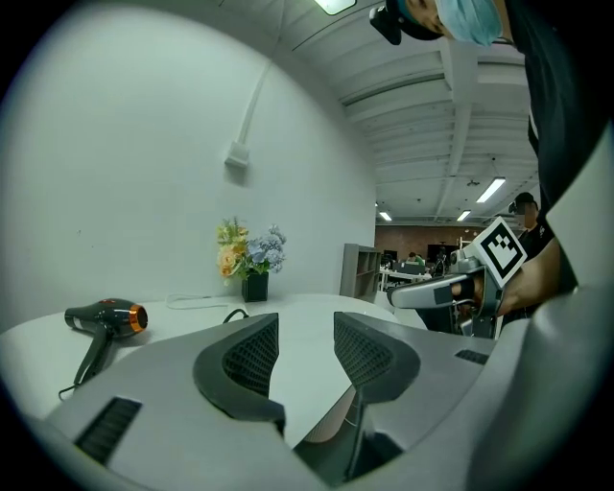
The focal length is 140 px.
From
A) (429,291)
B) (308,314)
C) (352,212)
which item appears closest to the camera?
(429,291)

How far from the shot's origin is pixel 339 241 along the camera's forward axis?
1.252 metres

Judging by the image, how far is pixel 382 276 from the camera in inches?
139.77

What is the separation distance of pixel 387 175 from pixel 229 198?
3.438 meters

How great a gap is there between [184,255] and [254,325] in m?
0.539

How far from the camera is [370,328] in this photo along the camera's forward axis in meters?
0.080

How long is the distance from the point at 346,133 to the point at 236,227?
1.621 meters

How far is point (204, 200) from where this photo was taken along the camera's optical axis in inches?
18.90

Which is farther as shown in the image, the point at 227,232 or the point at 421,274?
the point at 421,274

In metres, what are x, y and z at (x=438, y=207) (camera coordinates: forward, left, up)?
(3.811, -4.461, 1.272)

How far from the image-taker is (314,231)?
981 millimetres

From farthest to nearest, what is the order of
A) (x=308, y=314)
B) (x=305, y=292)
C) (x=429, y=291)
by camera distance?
(x=305, y=292) → (x=308, y=314) → (x=429, y=291)

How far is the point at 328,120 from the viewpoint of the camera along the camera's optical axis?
106.5cm

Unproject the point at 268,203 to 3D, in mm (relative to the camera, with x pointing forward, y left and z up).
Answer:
(697, 192, 208)

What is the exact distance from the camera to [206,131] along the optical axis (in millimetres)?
434

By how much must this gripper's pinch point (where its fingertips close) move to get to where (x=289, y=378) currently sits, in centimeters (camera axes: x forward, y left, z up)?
(10.5, 4.0, -19.8)

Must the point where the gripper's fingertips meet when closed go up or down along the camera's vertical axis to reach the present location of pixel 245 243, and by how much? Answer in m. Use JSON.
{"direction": "up", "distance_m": 0.060}

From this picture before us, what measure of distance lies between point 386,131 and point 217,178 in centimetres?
239.7

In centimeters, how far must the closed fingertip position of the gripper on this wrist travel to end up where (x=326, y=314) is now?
44.9

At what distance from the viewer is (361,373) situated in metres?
0.073

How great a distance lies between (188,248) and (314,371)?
0.553 metres

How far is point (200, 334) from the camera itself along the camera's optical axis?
66 millimetres

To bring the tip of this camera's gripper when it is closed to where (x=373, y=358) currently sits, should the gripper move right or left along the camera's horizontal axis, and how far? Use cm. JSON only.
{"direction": "right", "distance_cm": 3.1}

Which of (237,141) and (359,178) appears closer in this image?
(237,141)

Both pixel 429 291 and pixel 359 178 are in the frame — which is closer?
pixel 429 291

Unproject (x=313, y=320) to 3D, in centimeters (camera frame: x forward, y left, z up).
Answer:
(45.1, -2.2, -25.2)

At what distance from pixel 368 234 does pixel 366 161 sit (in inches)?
40.82
